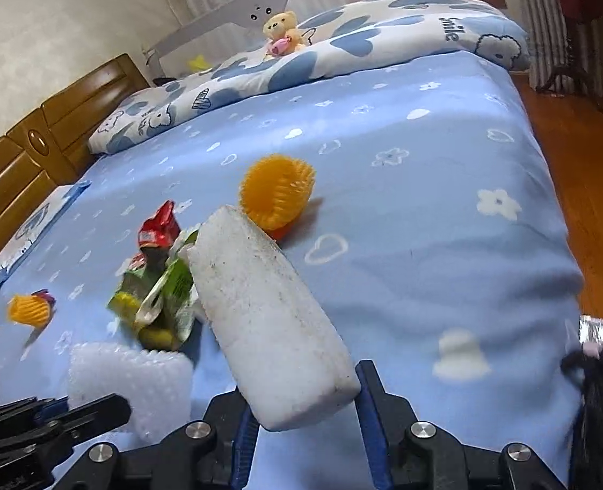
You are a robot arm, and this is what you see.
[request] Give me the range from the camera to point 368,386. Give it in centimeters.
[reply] about 9.0 centimeters
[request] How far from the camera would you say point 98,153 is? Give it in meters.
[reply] about 1.563 meters
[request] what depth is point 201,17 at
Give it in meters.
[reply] about 1.492 meters
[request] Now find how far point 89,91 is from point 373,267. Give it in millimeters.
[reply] about 2129 millimeters
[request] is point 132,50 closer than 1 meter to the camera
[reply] no
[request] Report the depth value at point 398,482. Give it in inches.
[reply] about 2.2 inches
